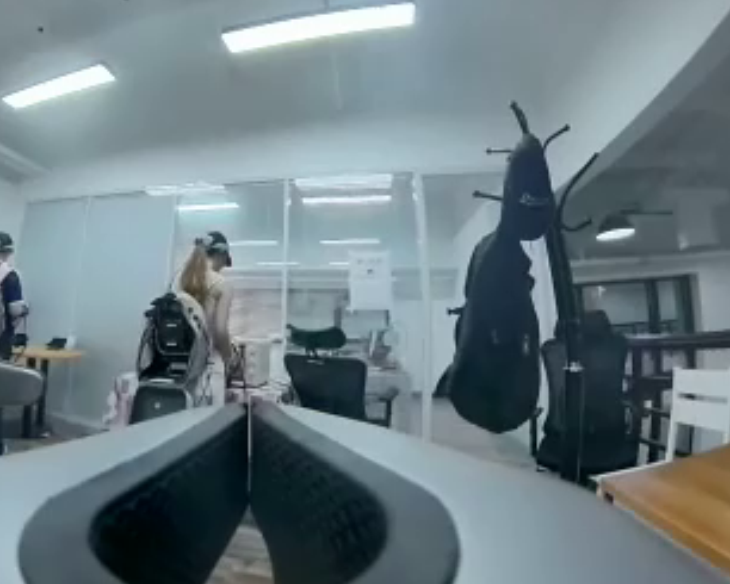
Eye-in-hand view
- quick check: the spot near <557, 272> or the spot at <194, 368> closer to cam? Format: JSON
- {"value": "spot near <557, 272>"}
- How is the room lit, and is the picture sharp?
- Bright ceiling lights and a hanging lamp light the room, and the picture is rather soft and hazy.
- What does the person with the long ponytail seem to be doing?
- Working at a table
- What's the as-the-crow-flies distance from the spot near <557, 272> to the spot at <180, 237>, in centimetres? Format: JSON
- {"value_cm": 284}
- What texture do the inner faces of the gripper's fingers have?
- They are dark with a pattern of small raised bumps or dimples.
